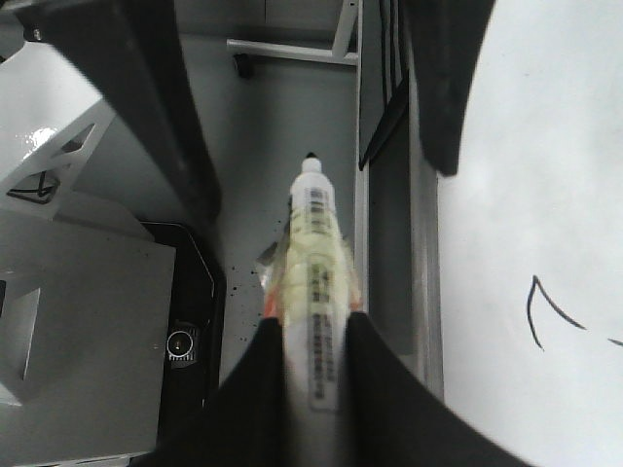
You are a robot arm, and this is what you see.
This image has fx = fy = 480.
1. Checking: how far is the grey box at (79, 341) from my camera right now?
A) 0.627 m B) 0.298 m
A)
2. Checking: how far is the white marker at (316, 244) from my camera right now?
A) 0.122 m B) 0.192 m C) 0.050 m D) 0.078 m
A)
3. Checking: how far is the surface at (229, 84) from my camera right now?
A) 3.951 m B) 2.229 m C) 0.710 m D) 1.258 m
D)
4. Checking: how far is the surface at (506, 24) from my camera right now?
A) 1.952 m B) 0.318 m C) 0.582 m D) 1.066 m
B)
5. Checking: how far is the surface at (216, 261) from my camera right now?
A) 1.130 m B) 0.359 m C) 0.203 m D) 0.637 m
A)
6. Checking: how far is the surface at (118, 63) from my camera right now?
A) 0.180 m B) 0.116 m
B)
